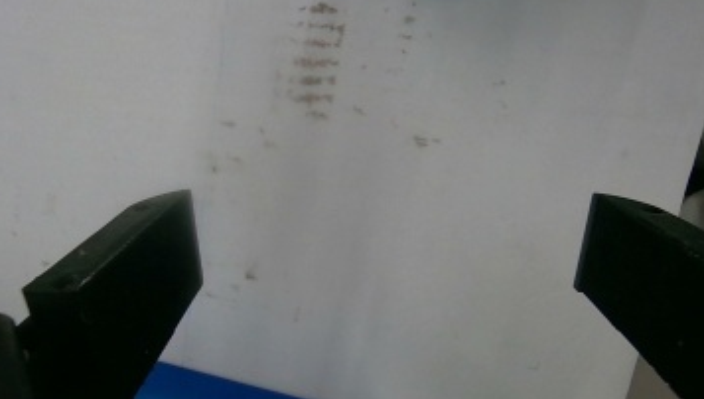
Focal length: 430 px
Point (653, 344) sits 7.8 cm from the camera.
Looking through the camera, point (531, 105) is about 26.0 cm away.
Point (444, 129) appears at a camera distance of 26.6 cm.
